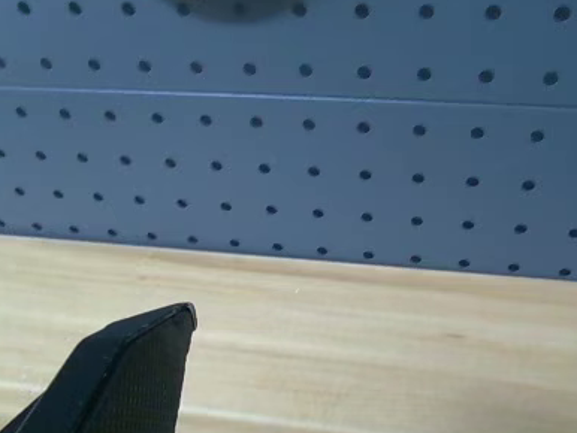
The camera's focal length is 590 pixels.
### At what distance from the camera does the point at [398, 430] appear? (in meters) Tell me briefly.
The distance from the camera to the point at [398, 430] is 0.222 m.

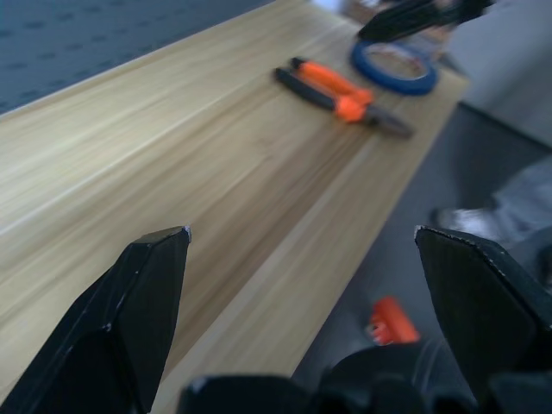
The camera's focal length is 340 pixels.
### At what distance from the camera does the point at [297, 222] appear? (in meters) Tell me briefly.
The distance from the camera to the point at [297, 222] is 0.257 m.

